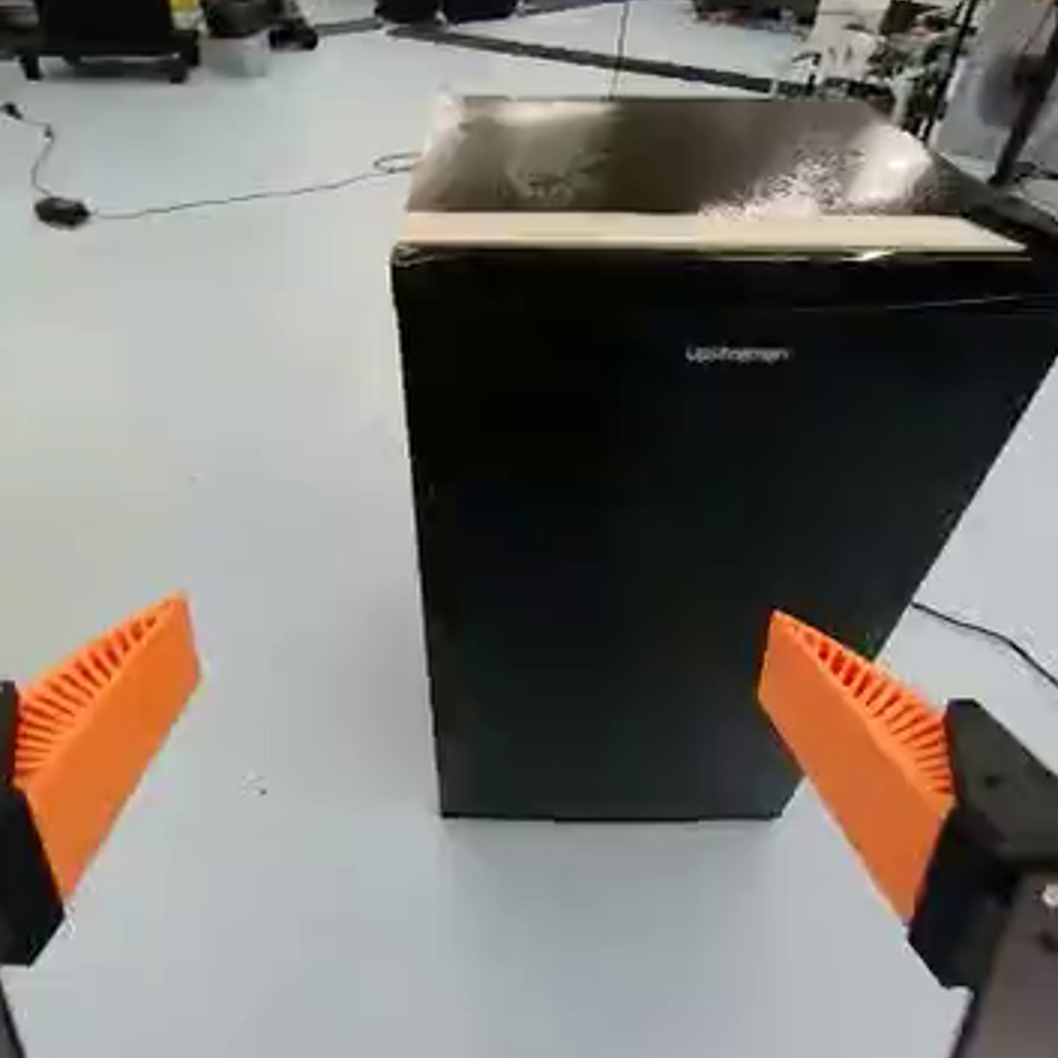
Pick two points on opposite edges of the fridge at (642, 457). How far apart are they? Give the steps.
Actual span ≈ 44.9 cm
Endpoints: (409, 457), (996, 457)
Apparent span = 996 - 409 = 587 px
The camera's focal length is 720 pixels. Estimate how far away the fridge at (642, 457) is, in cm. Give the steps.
Distance from the camera = focal length * actual span / apparent span = 720 * 44.9 / 587 = 55.1 cm
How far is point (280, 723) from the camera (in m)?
1.035
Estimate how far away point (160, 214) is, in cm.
249.7
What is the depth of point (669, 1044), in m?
0.757
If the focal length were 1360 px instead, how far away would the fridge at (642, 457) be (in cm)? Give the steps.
Distance from the camera = focal length * actual span / apparent span = 1360 * 44.9 / 587 = 104.0 cm
